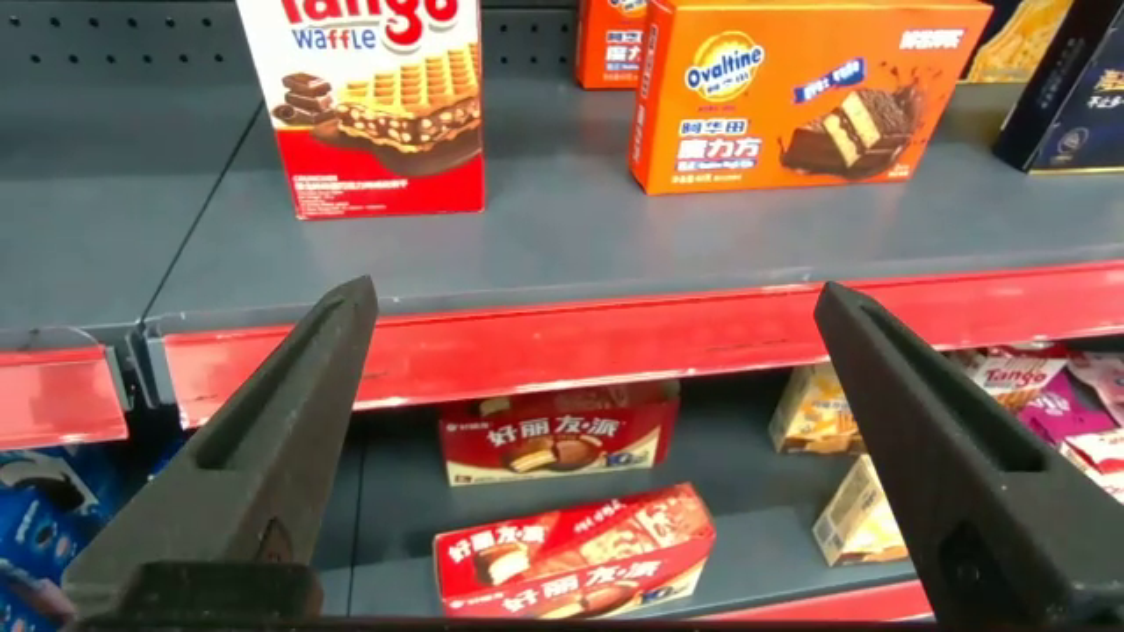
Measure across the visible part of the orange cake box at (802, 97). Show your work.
Actual span ≈ 17.4 cm
Edges: (638, 97), (949, 97)
Span in pixels = 949 - 638 = 311 px
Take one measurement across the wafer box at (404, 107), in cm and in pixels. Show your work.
Actual span ≈ 9.7 cm
Edges: (266, 110), (480, 106)
Span in pixels = √((480 - 266)² + (110 - 106)²) = 214 px
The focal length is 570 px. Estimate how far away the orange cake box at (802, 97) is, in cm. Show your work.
Distance = focal length × actual span / span in pixels = 570 × 17.4 / 311 = 31.9 cm
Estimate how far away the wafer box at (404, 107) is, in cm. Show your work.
Distance = focal length × actual span / span in pixels = 570 × 9.7 / 214 = 25.8 cm
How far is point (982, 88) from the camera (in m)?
0.497
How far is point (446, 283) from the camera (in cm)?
25.7
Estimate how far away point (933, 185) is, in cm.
34.4
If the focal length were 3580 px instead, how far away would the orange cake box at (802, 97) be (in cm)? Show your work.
Distance = focal length × actual span / span in pixels = 3580 × 17.4 / 311 = 200.3 cm
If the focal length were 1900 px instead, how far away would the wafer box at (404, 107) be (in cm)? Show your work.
Distance = focal length × actual span / span in pixels = 1900 × 9.7 / 214 = 86.1 cm
